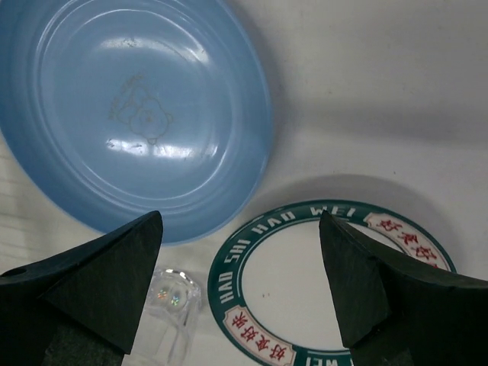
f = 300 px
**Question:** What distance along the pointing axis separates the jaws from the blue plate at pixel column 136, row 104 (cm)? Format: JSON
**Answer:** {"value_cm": 10}

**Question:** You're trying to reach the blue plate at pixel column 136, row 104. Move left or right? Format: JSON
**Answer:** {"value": "left"}

